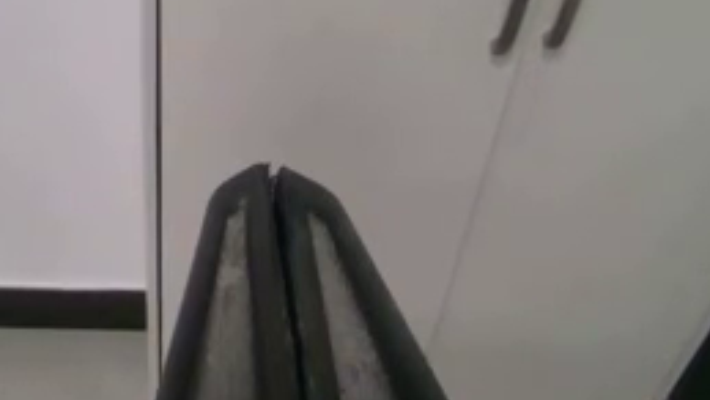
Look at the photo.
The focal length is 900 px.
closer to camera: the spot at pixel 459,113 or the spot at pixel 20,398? the spot at pixel 459,113
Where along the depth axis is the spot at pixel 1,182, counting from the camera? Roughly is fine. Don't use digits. one thousand fifty-eight millimetres
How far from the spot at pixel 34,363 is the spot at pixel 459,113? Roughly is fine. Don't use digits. seven hundred forty-eight millimetres
